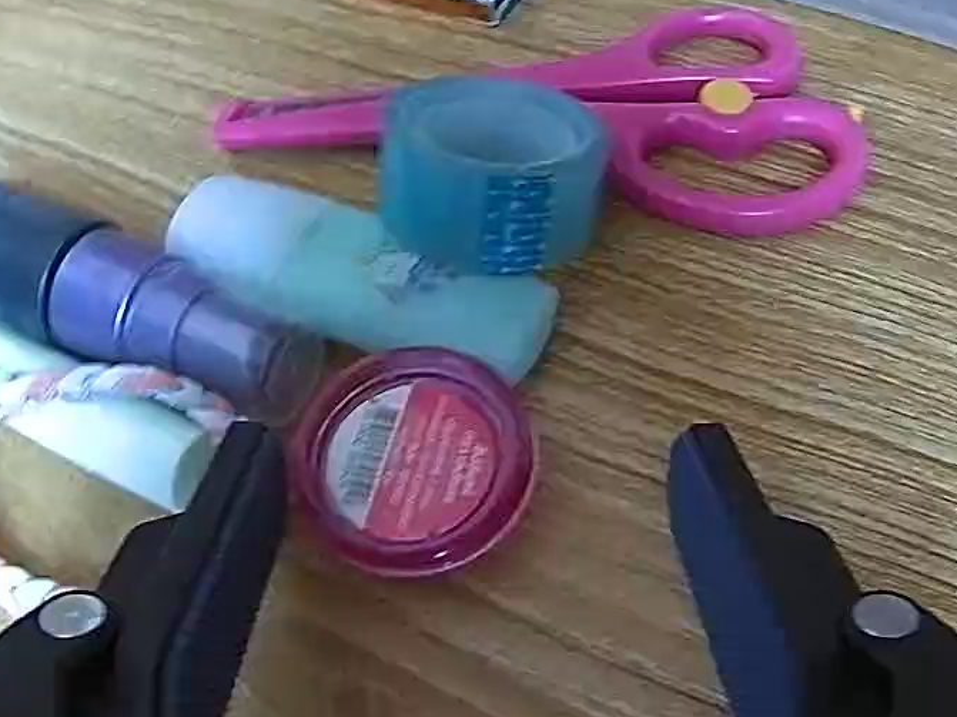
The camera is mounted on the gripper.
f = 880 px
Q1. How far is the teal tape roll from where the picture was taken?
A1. 5.2 inches

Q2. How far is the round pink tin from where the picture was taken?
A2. 4.8 inches

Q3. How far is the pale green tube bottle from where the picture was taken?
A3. 5.5 inches

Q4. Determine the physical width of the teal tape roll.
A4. 1.5 inches

